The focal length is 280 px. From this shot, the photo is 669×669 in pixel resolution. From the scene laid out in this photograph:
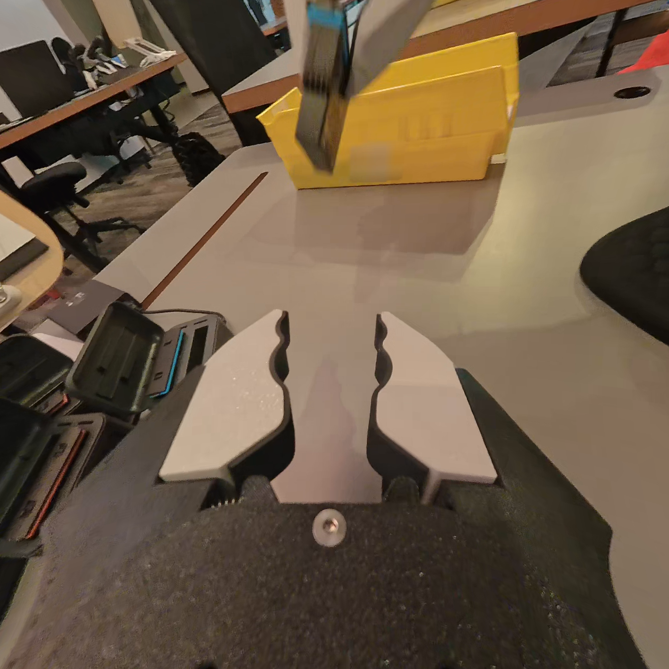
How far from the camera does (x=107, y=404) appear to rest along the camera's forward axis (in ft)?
0.551

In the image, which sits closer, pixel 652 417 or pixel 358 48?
pixel 358 48

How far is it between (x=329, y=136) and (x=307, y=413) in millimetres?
167

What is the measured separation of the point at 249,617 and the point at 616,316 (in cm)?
25.7

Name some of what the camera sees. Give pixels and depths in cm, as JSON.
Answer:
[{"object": "yellow bin", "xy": [427, 119], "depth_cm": 29.3}, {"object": "grey table", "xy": [362, 235], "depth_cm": 32.2}]

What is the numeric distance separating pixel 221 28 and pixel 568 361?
1448 millimetres

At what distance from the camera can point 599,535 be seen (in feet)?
0.417

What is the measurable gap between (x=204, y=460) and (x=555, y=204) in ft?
1.160

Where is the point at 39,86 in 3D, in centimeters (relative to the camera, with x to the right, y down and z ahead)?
(-139.3, -117.4, 132.7)

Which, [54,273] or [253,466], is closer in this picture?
[253,466]

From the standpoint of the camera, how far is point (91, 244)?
6.897 ft

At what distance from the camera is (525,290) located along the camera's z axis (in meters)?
0.220

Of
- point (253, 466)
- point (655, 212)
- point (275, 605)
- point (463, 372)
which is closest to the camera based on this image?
point (275, 605)

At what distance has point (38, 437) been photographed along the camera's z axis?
0.615 ft

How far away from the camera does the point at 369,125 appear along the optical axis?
0.320 metres

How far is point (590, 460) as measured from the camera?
0.482 ft

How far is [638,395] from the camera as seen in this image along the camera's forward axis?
15.9cm

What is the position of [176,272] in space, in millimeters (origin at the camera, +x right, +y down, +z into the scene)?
(-215, -84, 382)
